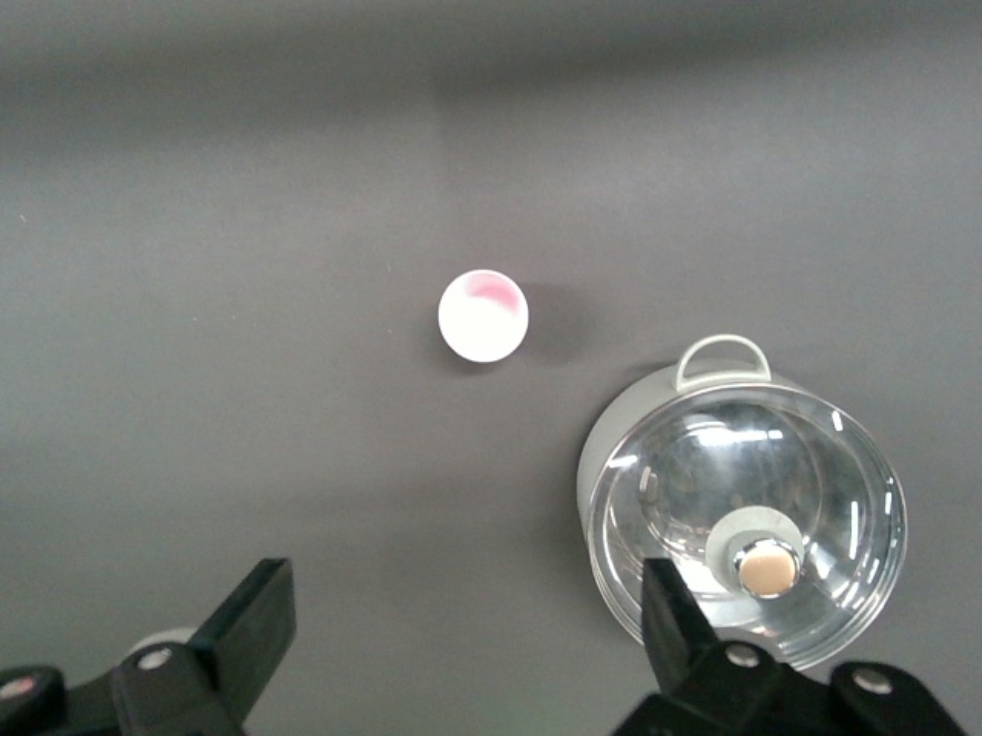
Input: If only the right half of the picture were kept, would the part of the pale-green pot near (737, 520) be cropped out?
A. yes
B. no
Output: B
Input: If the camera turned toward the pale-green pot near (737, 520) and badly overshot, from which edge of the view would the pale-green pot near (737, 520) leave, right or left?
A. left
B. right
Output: A
